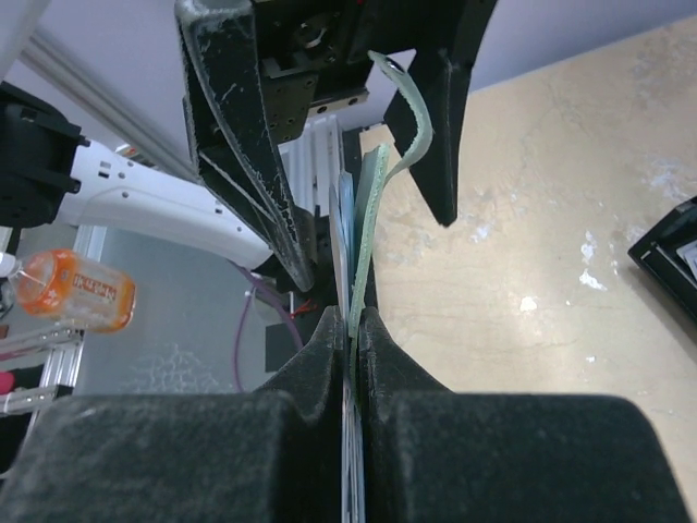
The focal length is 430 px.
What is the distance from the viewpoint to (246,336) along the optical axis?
615 millimetres

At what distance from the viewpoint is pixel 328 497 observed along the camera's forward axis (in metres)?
0.067

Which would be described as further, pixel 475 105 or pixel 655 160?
pixel 475 105

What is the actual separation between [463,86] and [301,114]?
3.17 inches

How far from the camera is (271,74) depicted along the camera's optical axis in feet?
0.597

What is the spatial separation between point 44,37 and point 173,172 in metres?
0.258

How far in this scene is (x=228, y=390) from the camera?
592 mm

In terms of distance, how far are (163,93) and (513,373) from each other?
62.5 cm

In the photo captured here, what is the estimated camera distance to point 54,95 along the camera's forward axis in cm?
60.3

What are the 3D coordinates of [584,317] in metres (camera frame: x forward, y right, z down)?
(0.458, 0.247, 0.054)

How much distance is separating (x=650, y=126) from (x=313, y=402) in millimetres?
603

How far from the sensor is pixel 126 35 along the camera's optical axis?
0.557 meters

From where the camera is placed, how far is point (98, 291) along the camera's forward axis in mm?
660

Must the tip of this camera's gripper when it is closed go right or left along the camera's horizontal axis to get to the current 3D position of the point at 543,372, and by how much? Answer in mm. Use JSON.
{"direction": "right", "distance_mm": 202}

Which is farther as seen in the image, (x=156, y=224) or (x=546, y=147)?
(x=546, y=147)

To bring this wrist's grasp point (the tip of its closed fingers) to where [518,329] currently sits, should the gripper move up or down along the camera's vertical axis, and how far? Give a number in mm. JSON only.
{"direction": "down", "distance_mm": 54}

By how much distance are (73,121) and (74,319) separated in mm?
305

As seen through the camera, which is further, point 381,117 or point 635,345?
point 381,117

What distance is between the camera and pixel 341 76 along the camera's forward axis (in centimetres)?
21.7

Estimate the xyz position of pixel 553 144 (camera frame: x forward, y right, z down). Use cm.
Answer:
(55.1, 25.7, -16.0)

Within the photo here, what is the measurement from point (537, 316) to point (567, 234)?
0.106 m

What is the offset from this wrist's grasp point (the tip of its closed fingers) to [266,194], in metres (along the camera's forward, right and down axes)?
(0.027, -0.036, -0.046)

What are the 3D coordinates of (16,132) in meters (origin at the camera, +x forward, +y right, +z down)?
(0.314, -0.252, -0.100)

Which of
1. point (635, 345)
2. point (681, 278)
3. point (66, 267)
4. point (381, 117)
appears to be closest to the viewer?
point (681, 278)

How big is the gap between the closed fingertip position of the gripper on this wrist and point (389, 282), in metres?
0.422

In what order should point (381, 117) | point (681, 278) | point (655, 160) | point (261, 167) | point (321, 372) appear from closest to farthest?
point (321, 372), point (261, 167), point (681, 278), point (655, 160), point (381, 117)

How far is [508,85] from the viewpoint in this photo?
0.617 meters
